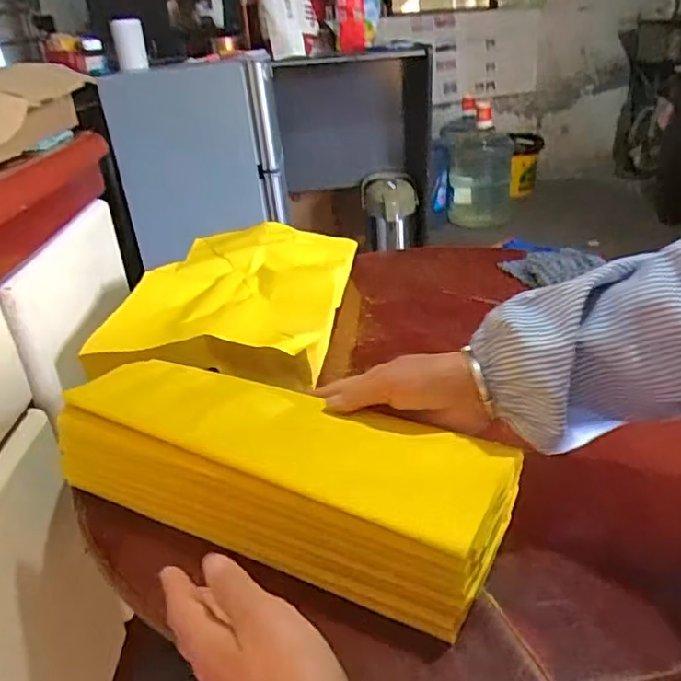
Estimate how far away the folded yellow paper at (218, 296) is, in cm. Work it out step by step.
Opposite edges: (83, 343), (325, 357)
Actual span ≈ 30.8 cm
Apparent span = √((325 − 83)² + (357 − 343)²) = 242 px
Focal length ≈ 610 px
Distance from the camera = focal length × actual span / apparent span = 610 × 30.8 / 242 = 77.6 cm
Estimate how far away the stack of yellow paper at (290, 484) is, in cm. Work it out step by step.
Opposite edges: (64, 394), (488, 572)
Actual span ≈ 35.6 cm
Apparent span = √((488 − 64)² + (572 − 394)²) = 460 px
Distance from the camera = focal length × actual span / apparent span = 610 × 35.6 / 460 = 47.2 cm
